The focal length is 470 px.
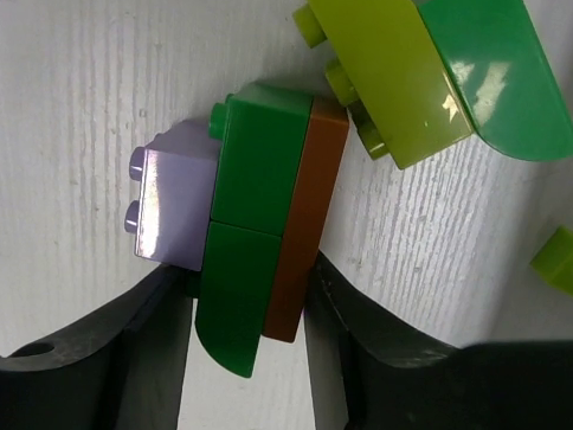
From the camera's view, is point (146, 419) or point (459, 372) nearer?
point (459, 372)

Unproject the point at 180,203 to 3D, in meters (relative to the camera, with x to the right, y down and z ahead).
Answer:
(-0.027, -0.003, 0.117)

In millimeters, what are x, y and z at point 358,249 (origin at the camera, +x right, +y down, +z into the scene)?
(24, 11, 157)

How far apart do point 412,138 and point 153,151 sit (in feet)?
0.204

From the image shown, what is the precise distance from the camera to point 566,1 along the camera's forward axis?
0.408 feet

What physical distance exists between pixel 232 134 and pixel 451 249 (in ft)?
0.286

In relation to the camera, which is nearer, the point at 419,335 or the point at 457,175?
the point at 419,335

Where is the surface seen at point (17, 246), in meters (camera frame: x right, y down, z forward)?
(-0.097, 0.011, 0.163)

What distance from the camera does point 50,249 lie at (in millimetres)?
162

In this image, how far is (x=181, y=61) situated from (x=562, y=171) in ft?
0.389

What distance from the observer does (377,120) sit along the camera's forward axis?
0.109 meters

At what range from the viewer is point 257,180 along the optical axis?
11.1cm

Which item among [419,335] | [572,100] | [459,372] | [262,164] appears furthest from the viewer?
[572,100]

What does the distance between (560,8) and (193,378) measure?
6.74 inches

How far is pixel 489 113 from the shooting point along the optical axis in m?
0.106

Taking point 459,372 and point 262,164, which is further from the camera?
point 262,164

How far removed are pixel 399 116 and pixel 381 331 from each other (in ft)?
0.164

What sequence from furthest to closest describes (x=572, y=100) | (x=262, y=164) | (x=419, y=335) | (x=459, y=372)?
1. (x=572, y=100)
2. (x=262, y=164)
3. (x=419, y=335)
4. (x=459, y=372)

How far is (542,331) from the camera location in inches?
6.55

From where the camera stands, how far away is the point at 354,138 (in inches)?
5.57

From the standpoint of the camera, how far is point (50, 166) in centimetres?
15.0

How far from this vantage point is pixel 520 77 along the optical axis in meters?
0.103

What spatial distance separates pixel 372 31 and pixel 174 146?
2.16 inches
